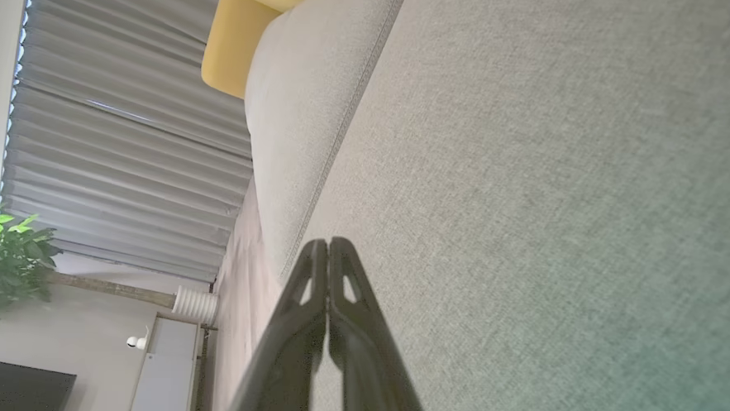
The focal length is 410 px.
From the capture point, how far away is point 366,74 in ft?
1.866

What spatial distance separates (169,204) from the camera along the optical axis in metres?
3.694

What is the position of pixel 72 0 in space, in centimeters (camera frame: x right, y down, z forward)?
(-223.5, -157.9, 291.6)

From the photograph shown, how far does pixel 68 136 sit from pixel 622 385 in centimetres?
410.4

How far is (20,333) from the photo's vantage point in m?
2.572

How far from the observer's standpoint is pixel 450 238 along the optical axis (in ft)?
0.663

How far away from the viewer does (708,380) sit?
10.7 centimetres

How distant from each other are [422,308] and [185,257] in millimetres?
4169

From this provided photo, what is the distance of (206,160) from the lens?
11.969ft

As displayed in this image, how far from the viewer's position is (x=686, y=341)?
0.114 metres

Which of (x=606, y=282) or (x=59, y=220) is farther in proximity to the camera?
(x=59, y=220)

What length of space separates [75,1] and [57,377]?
2748mm

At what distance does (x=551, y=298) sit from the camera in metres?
0.148

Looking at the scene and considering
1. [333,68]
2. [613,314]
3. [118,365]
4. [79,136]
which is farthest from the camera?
[79,136]

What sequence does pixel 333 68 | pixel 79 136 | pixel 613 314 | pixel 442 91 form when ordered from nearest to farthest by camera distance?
pixel 613 314 → pixel 442 91 → pixel 333 68 → pixel 79 136

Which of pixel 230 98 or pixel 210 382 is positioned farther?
pixel 230 98

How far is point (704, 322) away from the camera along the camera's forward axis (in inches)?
4.40

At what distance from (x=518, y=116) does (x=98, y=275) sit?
4.042 metres

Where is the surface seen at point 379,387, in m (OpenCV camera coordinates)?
(0.002, 0.028, 0.063)

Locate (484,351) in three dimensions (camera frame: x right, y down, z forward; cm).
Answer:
(4.7, 5.8, 16.5)

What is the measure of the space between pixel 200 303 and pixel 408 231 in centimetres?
351.0

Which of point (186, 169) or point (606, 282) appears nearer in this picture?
point (606, 282)

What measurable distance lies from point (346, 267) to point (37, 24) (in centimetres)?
402.1
